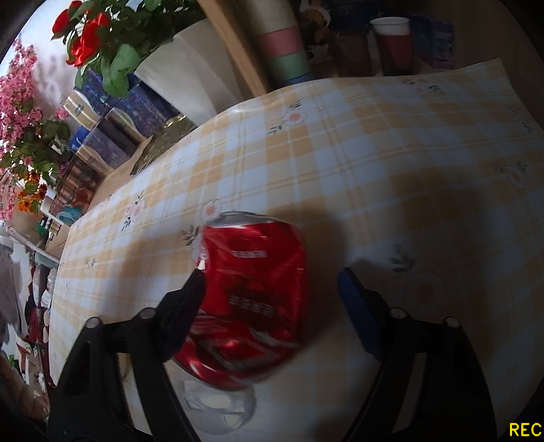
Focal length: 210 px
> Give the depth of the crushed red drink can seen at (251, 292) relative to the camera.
The depth of the crushed red drink can seen at (251, 292) is 9.7 centimeters.
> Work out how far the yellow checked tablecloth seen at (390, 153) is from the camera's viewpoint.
The distance from the camera to the yellow checked tablecloth seen at (390, 153) is 15.6 centimeters.
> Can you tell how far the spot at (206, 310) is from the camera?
In camera coordinates, the spot at (206, 310) has a depth of 9.7 centimeters.
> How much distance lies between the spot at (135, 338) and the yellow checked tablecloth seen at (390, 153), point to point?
The distance separating the spot at (135, 338) and the yellow checked tablecloth seen at (390, 153) is roughly 20.8 centimeters.
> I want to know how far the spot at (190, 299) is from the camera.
Relative to the camera, the spot at (190, 299) sits at a depth of 8.4 centimeters.
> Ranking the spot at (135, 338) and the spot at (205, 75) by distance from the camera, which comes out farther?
Out of the spot at (135, 338) and the spot at (205, 75), the one further from the camera is the spot at (205, 75).
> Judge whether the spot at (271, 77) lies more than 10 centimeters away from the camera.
Yes
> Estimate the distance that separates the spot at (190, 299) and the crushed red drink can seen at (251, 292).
The estimated distance from the crushed red drink can seen at (251, 292) to the spot at (190, 299) is 3.0 centimeters.
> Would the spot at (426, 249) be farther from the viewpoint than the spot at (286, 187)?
No
